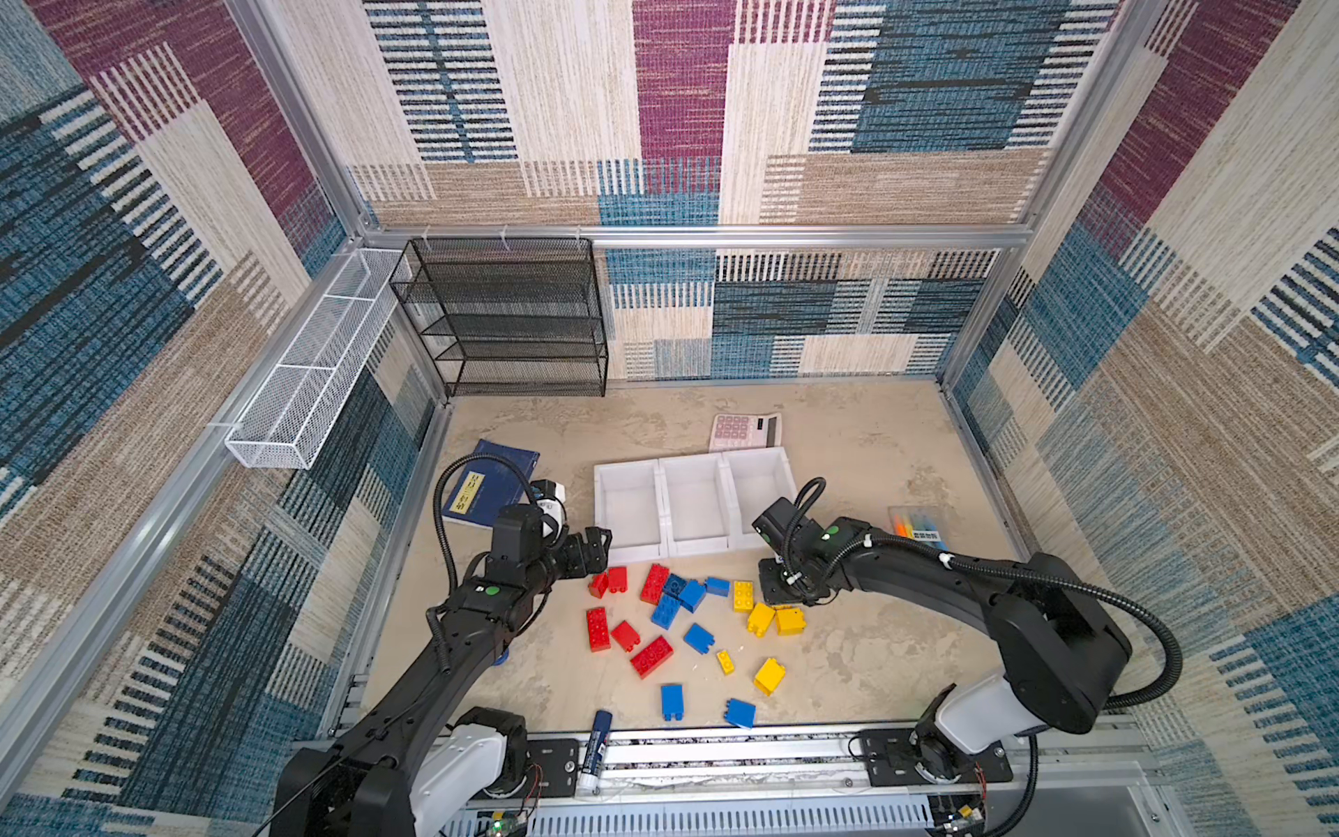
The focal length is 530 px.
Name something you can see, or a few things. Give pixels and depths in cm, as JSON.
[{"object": "red lego low brick", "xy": [658, 650], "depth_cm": 83.9}, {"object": "blue lego", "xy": [738, 712], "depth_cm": 79.4}, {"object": "yellow lego front brick", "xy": [772, 672], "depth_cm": 80.7}, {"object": "pink calculator", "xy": [730, 430], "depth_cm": 112.0}, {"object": "blue glue stick", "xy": [603, 720], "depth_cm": 78.2}, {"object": "white wire mesh basket", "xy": [288, 415], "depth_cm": 72.4}]
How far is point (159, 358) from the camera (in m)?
0.585
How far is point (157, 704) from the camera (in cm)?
57.9
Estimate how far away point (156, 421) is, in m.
0.580
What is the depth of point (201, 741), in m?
0.631
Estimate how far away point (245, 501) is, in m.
0.701
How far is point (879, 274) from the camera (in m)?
1.065
